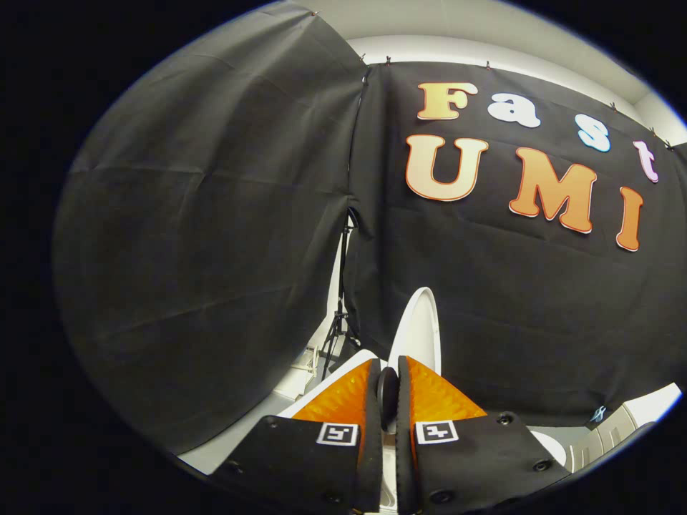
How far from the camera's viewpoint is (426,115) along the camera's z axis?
0.812m

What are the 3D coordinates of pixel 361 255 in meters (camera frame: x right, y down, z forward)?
(0.090, -0.011, 1.192)

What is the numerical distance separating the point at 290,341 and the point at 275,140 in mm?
1030

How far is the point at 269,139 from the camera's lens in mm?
662

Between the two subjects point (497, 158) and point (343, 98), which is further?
point (343, 98)

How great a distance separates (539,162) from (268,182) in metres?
1.015

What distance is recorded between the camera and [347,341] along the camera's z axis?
4.782ft

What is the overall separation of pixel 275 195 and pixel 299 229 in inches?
8.17

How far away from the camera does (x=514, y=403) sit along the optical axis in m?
0.682

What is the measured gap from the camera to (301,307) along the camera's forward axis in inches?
42.94

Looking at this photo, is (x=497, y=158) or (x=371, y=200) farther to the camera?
(x=371, y=200)

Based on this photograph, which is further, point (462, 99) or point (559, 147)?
point (462, 99)

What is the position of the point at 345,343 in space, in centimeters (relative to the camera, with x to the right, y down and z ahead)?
(-0.9, 66.5, 146.5)

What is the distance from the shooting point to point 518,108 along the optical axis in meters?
0.545

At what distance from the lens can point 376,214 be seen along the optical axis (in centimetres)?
108.0

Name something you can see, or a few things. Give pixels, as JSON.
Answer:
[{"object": "toilet lid", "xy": [420, 325]}]

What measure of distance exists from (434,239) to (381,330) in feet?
2.222

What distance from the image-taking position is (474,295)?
81.4 centimetres
